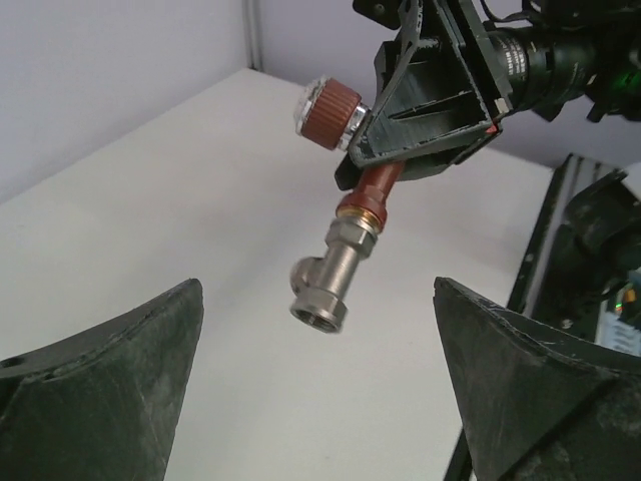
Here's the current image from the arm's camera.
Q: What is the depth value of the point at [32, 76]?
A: around 56.3 cm
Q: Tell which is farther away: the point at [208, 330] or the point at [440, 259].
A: the point at [440, 259]
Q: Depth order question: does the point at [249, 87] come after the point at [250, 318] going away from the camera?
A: yes
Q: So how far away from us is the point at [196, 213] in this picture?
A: around 58.1 cm
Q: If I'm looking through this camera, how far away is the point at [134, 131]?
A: around 72.1 cm
